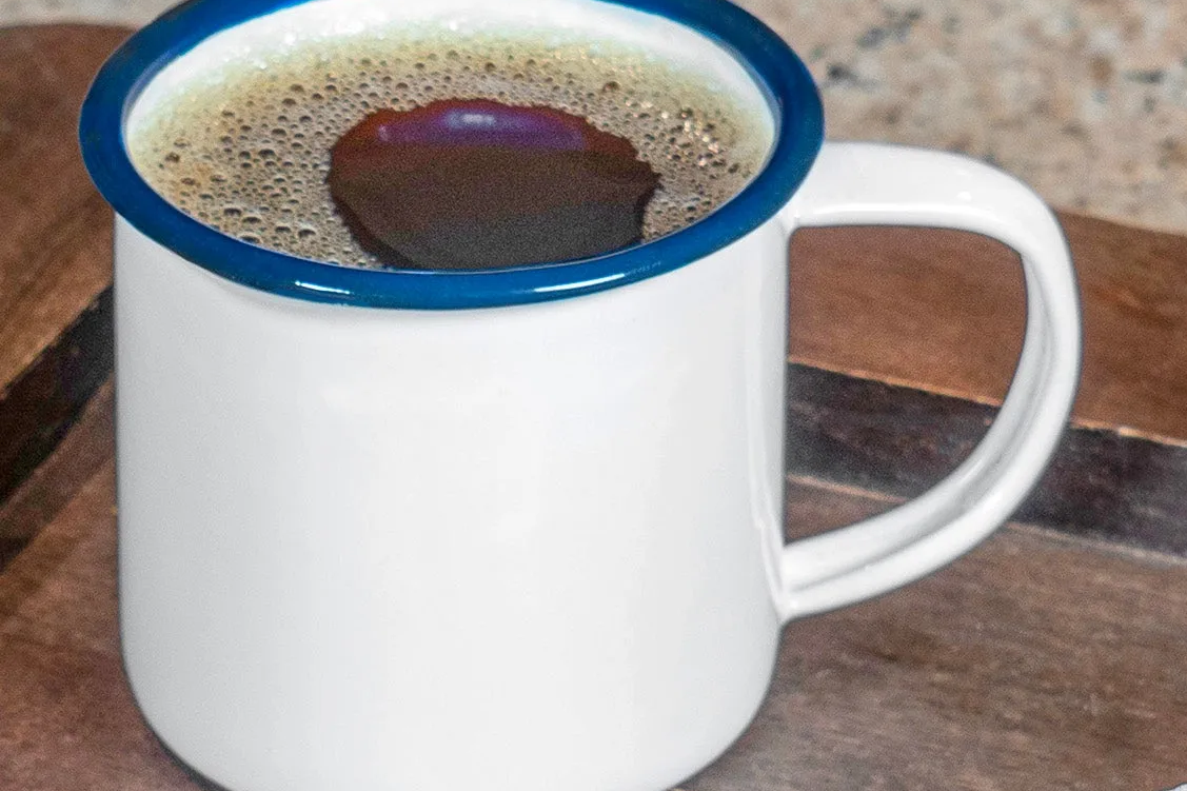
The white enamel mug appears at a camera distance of 41.6 cm.
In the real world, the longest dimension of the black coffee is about 7.4 cm.
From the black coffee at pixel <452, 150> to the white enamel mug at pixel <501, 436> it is 4.2 cm.
